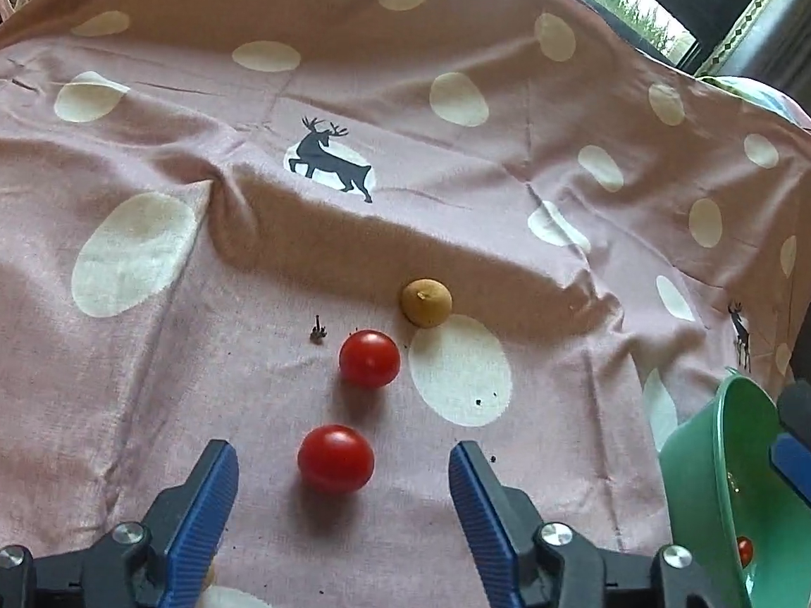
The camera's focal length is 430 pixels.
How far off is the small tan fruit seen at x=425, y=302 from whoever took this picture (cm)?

22.5 cm

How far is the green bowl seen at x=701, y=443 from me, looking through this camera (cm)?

18.2 cm

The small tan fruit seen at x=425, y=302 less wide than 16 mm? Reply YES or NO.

NO

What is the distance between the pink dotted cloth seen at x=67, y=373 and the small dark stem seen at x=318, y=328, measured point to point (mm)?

119 mm

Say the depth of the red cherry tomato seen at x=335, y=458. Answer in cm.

15.9 cm

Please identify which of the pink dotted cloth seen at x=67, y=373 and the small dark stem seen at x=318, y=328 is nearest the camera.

the pink dotted cloth

